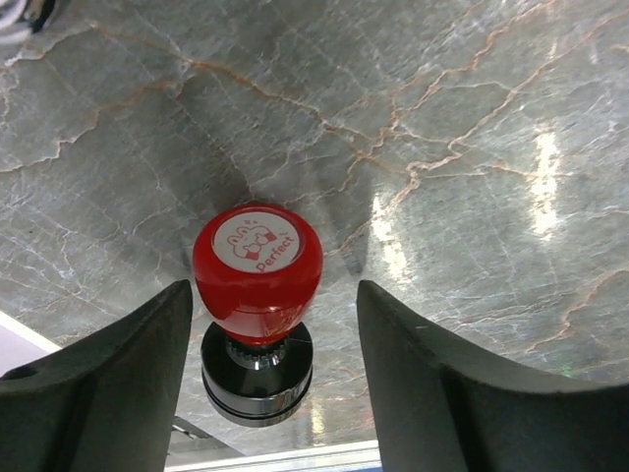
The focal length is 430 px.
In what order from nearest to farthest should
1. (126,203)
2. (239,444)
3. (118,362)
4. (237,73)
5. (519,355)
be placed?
1. (118,362)
2. (237,73)
3. (126,203)
4. (519,355)
5. (239,444)

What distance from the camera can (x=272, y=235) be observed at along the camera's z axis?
0.373 ft

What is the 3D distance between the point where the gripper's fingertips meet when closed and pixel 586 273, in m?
0.113

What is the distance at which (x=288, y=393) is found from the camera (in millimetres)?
140

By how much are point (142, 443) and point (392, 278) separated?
0.327ft

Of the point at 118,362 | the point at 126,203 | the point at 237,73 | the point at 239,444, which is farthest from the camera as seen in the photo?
the point at 239,444

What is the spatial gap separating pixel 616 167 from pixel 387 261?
2.74 inches

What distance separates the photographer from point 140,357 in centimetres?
8.5

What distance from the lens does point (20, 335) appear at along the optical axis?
0.577ft

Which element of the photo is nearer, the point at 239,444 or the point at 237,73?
the point at 237,73

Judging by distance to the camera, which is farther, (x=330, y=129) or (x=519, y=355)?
(x=519, y=355)

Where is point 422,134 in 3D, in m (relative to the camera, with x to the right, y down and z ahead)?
(0.027, -0.026, 0.112)

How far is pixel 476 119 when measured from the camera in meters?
0.110

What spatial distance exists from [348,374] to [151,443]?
13.3 centimetres

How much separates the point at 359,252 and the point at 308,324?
0.160 feet

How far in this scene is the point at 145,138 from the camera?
10.7 cm

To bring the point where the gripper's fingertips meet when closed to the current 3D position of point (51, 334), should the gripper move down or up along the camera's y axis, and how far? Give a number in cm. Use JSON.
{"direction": "down", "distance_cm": 2.4}

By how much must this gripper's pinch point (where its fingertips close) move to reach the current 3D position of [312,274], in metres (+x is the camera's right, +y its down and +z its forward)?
(0.013, -0.009, -0.037)

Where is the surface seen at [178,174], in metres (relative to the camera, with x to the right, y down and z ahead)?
(-0.038, -0.017, 0.116)

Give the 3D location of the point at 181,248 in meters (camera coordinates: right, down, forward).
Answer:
(-0.045, 0.004, 0.139)

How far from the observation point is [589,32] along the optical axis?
9.6 centimetres

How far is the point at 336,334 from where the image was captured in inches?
7.27

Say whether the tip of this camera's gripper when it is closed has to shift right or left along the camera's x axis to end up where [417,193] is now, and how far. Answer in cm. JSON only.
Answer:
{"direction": "right", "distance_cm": 4.4}

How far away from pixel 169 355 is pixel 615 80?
0.418ft

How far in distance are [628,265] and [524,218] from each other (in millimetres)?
52

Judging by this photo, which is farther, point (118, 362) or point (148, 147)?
point (148, 147)

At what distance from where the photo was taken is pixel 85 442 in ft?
0.197
